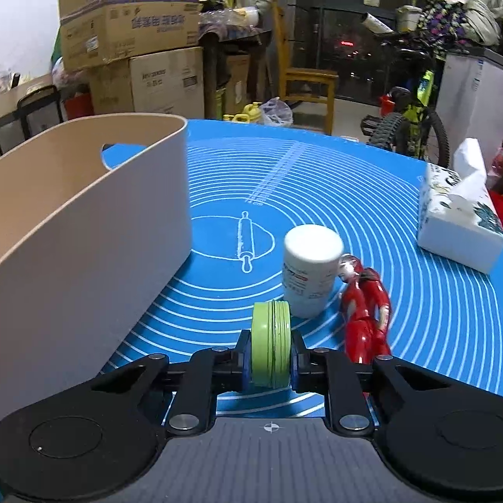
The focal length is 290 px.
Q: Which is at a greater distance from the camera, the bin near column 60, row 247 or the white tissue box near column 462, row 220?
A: The white tissue box
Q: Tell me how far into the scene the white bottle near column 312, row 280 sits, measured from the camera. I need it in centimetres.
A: Around 17.5 cm
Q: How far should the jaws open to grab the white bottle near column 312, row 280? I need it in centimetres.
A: Around 3.4 cm
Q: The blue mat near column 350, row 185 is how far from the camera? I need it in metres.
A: Around 0.348 m
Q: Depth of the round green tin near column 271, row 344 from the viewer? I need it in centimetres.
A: Around 12.2 cm
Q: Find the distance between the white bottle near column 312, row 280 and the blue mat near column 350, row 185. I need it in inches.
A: Around 8.7 in
